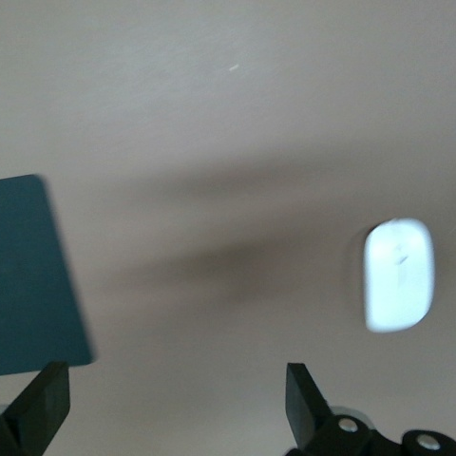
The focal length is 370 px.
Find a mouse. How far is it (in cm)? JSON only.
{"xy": [398, 256], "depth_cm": 34.2}
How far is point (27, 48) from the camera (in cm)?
30.7
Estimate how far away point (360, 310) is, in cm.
37.9
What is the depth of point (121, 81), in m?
0.314
